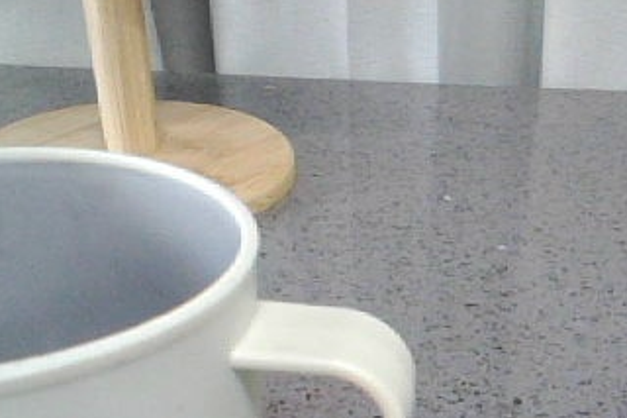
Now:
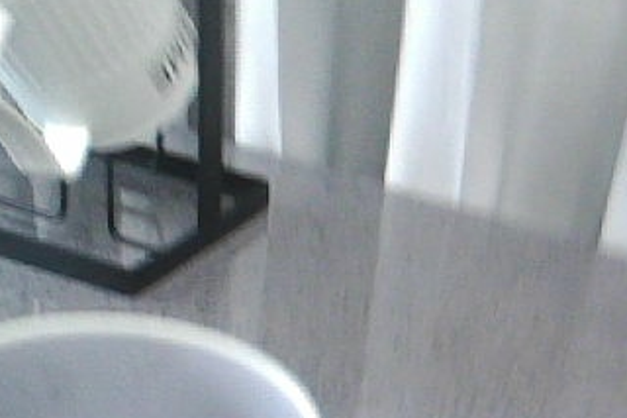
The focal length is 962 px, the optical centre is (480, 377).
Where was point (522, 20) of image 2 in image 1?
out of view
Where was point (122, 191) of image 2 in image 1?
out of view
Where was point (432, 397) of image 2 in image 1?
out of view
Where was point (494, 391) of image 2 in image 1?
out of view
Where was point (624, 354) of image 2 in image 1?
out of view
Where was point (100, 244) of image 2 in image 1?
out of view
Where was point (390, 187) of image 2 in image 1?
out of view
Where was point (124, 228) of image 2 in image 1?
out of view
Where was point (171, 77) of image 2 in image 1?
out of view
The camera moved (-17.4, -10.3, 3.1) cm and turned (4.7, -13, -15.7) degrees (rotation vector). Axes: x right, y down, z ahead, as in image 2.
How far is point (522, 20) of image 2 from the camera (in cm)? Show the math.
In image 1: out of view, so can't triangulate
Depth ≈ 53.4 cm
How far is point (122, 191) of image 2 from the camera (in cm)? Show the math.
In image 1: out of view, so can't triangulate
Depth ≈ 48.8 cm
